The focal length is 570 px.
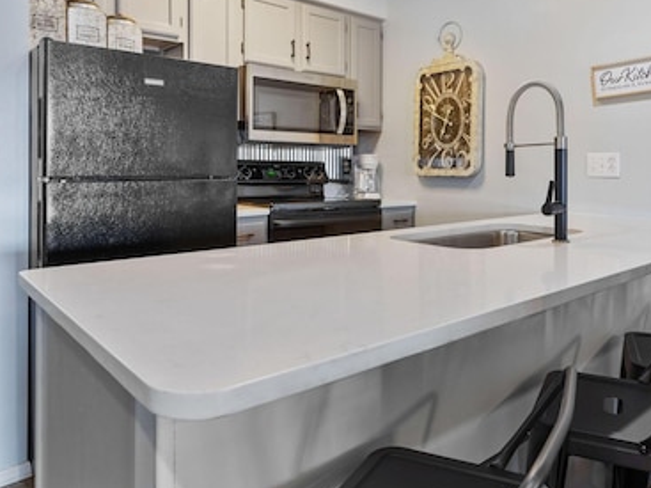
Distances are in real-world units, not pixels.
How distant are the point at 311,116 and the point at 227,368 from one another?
286 centimetres

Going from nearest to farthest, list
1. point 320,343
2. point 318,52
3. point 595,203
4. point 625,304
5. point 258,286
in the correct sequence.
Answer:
point 320,343 → point 258,286 → point 625,304 → point 595,203 → point 318,52

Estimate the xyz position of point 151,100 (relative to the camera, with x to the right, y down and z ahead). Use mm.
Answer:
(-649, -546, 2181)

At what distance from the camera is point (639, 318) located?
1820 millimetres

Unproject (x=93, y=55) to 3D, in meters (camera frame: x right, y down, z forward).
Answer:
(-0.81, -0.66, 2.04)

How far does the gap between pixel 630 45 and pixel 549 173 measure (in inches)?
27.5

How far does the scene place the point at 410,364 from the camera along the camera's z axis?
109 centimetres

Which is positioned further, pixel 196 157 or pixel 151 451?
pixel 196 157

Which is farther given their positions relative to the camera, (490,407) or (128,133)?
(128,133)

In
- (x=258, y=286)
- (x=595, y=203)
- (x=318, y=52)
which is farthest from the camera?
(x=318, y=52)

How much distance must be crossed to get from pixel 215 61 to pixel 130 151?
3.48 feet

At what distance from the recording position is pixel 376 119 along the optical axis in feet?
12.2

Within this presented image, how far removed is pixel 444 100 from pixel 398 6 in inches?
30.9

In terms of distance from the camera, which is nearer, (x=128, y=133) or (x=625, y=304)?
(x=625, y=304)

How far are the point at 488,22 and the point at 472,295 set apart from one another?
2.54 metres

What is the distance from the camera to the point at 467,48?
10.4 feet

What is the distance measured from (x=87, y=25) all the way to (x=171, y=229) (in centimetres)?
94

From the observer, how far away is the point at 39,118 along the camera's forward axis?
2.03 m

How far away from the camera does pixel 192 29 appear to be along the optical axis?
2922 millimetres

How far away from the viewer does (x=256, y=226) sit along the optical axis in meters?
2.86

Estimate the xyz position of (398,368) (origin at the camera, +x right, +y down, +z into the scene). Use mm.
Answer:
(138, 230, 1068)

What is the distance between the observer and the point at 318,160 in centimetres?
376

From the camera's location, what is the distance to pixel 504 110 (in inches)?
118
